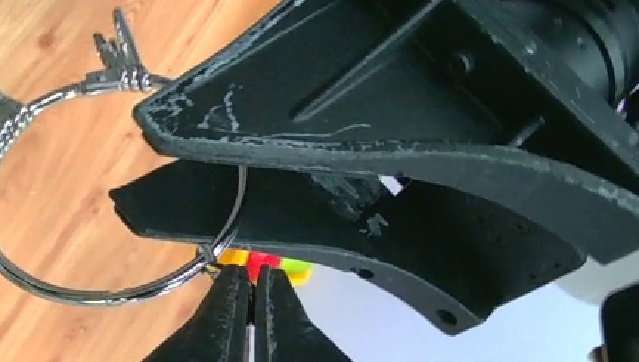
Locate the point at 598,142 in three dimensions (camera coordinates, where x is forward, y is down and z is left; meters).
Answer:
(0.154, -0.009, -0.064)

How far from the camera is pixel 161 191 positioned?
184mm

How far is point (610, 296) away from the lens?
21.2 cm

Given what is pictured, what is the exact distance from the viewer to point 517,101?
16.0cm

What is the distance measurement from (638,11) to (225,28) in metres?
0.513

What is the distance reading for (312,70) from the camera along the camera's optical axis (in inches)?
6.07

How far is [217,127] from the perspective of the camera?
5.50 inches

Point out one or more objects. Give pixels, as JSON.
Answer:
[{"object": "keyring", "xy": [93, 296]}]

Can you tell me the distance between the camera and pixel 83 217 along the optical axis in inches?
22.34

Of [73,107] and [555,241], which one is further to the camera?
[73,107]

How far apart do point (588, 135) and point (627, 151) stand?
1.1cm

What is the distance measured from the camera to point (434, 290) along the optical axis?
20.6 centimetres

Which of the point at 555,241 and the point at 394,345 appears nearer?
the point at 555,241

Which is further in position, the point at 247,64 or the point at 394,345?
the point at 394,345

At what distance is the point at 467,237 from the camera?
0.209 meters

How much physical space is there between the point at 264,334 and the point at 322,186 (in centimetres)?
11.2

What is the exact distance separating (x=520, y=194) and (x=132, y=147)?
0.502m

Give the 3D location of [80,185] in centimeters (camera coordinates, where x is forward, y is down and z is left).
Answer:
(55.1, 0.4, 21.6)
